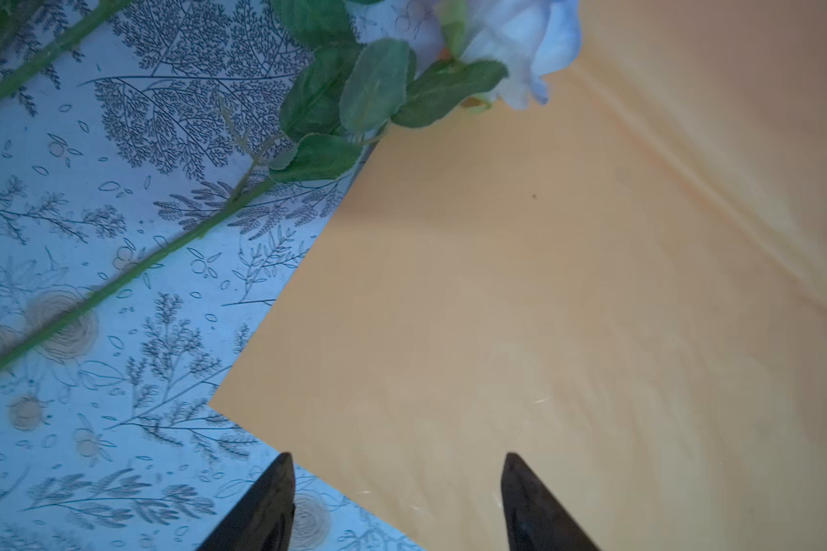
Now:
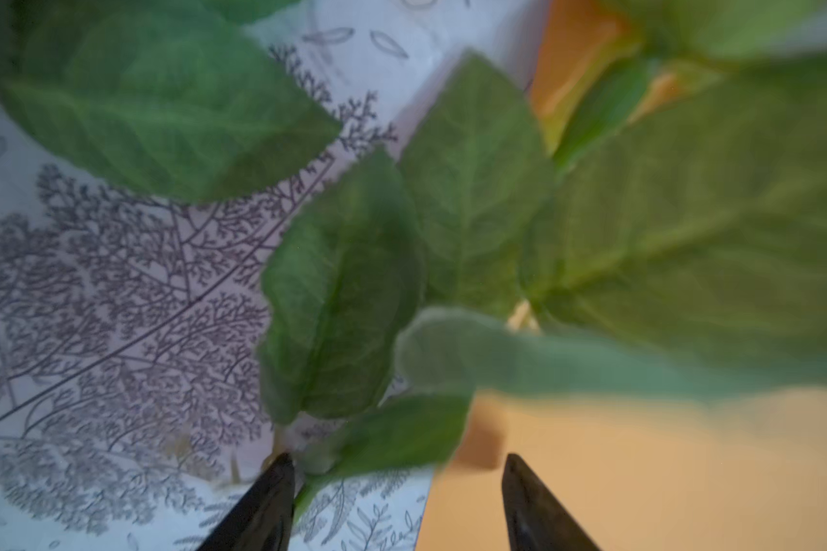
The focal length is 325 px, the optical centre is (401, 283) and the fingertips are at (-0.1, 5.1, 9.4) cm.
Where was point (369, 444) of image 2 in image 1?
[308, 163]
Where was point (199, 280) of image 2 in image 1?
[275, 70]
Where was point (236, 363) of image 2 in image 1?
[267, 114]
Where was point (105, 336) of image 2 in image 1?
[219, 69]
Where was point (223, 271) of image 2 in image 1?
[286, 72]
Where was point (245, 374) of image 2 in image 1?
[268, 121]
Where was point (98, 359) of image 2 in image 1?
[208, 77]
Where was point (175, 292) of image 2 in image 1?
[262, 69]
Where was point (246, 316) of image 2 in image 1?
[284, 96]
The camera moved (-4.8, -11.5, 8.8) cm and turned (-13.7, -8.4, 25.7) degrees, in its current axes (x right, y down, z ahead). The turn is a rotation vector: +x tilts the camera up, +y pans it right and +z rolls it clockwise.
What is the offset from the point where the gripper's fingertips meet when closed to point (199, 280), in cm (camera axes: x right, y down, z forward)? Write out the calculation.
In image 1: (275, 70)
Lens distortion: small, but non-square pixels can throw off triangulation
Depth ≈ 7.8 cm
Right of the camera = (x − centre x) × depth ÷ focal length = (199 − 401) × 7.8 ÷ 325 = -4.8 cm
Down from the camera = (y − centre y) × depth ÷ focal length = (280 − 283) × 7.8 ÷ 325 = -0.1 cm
Offset = (right, down, depth) − fingertips = (-4.8, -0.1, 7.8) − (-0.1, 5.1, 9.4) = (-4.7, -5.2, -1.6) cm
Would the fingertips close on that exact spot? no
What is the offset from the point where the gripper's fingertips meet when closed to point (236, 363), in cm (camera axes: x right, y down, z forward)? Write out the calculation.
In image 1: (267, 114)
Lens distortion: small, but non-square pixels can throw off triangulation
Depth ≈ 8.6 cm
Right of the camera = (x − centre x) × depth ÷ focal length = (236 − 401) × 8.6 ÷ 325 = -4.4 cm
Down from the camera = (y − centre y) × depth ÷ focal length = (363 − 283) × 8.6 ÷ 325 = 2.1 cm
Offset = (right, down, depth) − fingertips = (-4.4, 2.1, 8.6) − (-0.1, 5.1, 9.4) = (-4.3, -3.0, -0.8) cm
Would the fingertips close on that exact spot? no
